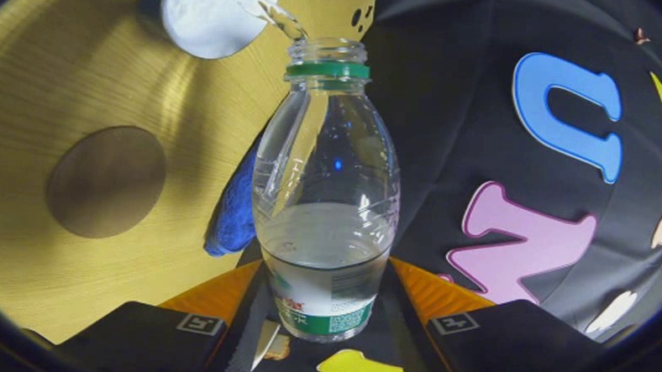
The estimated depth of point (462, 110) from the camera is 455 mm.
The estimated depth of point (165, 235) from the camera is 213 mm.
The estimated depth of point (457, 227) from the camera is 419 mm.
